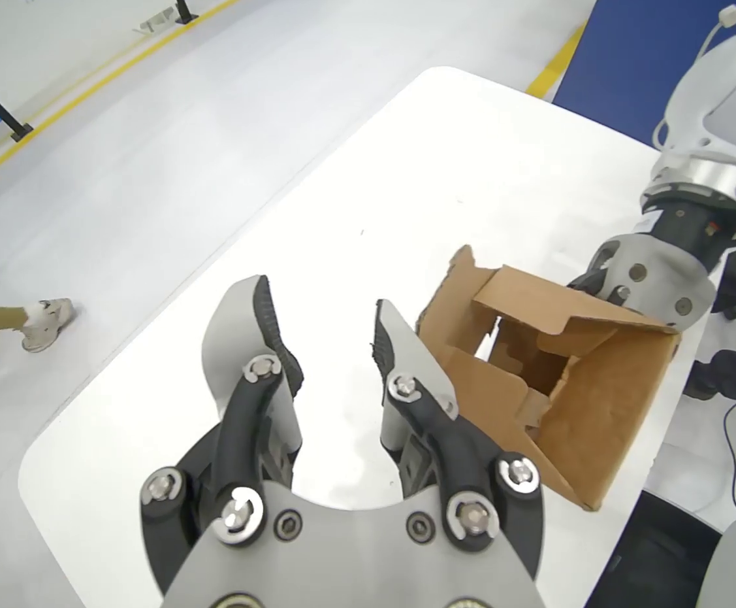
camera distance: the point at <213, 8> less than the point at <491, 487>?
no
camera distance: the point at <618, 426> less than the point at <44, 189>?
yes
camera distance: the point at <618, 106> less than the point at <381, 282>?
no
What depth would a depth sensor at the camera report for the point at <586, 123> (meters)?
0.542 m
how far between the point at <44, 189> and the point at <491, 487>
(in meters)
2.358 m
